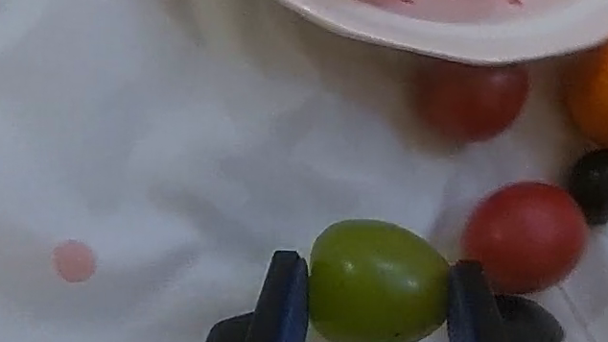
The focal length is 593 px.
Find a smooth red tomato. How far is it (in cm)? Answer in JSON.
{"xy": [473, 97], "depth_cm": 16.0}
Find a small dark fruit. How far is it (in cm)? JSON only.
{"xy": [597, 183], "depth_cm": 17.3}
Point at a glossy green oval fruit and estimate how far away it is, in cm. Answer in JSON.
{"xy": [379, 299], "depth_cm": 12.0}
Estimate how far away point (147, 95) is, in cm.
14.4
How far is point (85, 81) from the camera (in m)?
0.138
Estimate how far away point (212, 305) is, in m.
0.139
